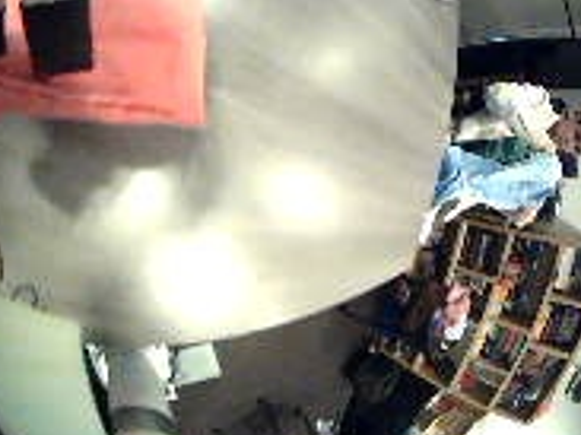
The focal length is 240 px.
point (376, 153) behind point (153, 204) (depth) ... 13.2 cm.
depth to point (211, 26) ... 20.3 cm.
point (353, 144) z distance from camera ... 34.6 cm.
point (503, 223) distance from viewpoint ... 131.2 cm.
